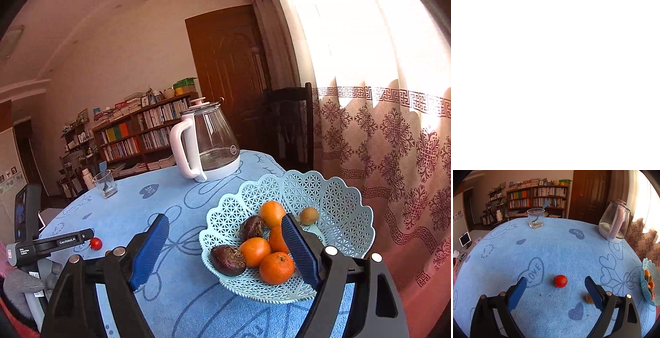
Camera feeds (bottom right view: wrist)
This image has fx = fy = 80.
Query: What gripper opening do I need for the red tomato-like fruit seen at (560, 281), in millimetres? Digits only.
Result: 28
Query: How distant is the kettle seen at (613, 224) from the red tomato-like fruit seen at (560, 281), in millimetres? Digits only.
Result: 276
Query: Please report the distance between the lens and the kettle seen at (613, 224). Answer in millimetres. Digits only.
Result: 223
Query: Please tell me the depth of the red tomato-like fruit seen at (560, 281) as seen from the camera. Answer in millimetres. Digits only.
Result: 142
